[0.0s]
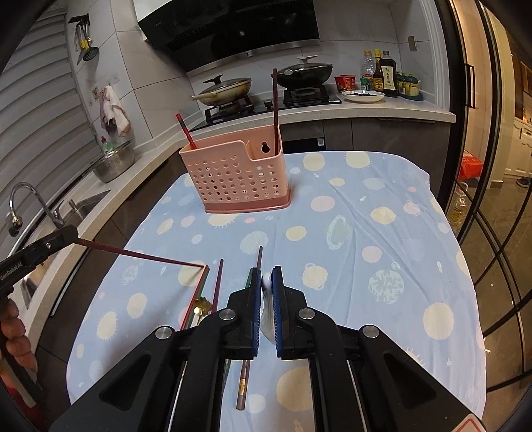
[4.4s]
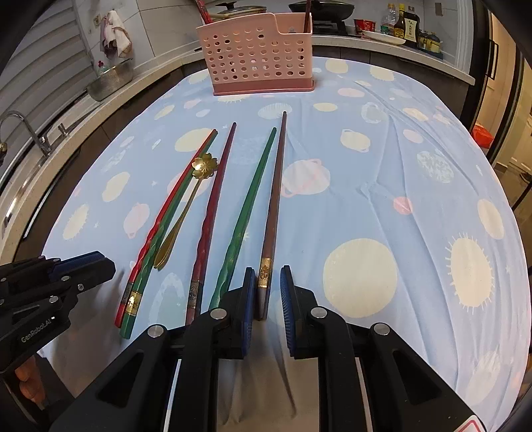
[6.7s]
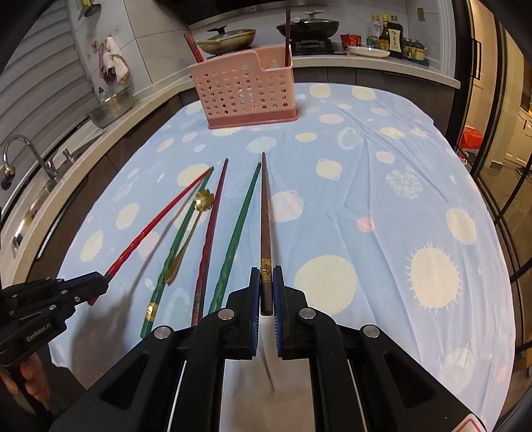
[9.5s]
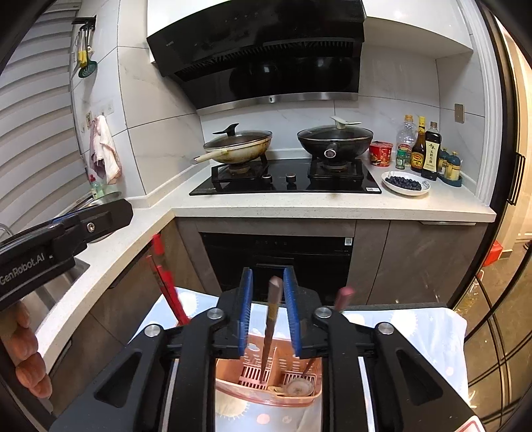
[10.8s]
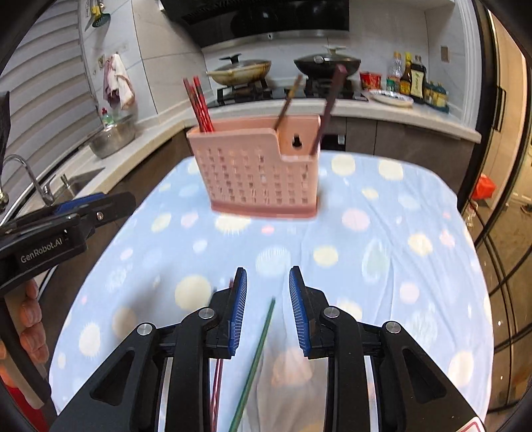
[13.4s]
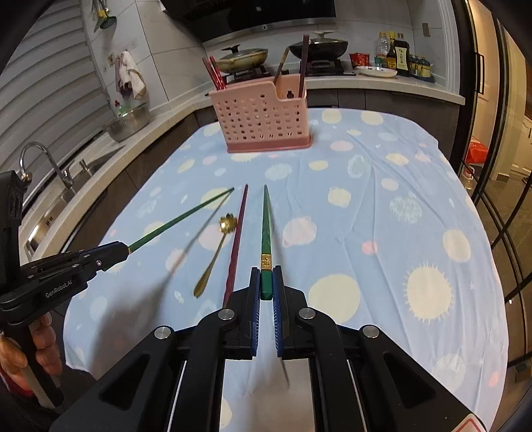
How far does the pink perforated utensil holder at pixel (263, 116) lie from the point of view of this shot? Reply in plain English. Depth: 0.354 m.
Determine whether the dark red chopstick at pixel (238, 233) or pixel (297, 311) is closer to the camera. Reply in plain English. Pixel (297, 311), I think.
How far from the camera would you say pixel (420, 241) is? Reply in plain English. Depth: 0.199 m.
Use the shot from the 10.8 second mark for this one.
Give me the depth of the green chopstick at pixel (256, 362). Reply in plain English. Close to 0.179 m.
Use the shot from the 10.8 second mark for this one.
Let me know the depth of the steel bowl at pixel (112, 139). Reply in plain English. Somewhere near 0.612 m.
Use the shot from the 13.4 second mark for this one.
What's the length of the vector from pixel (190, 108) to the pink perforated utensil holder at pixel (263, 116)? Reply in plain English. Around 0.698 m.
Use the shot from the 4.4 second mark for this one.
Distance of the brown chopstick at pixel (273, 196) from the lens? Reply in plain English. Maybe 0.163 m.
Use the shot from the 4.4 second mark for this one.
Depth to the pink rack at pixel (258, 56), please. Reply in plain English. 0.246 m from the camera.
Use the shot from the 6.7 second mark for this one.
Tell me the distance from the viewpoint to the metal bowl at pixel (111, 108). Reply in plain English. That's 0.599 m.
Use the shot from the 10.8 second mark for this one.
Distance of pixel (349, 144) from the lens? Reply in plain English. 0.717 m or so.
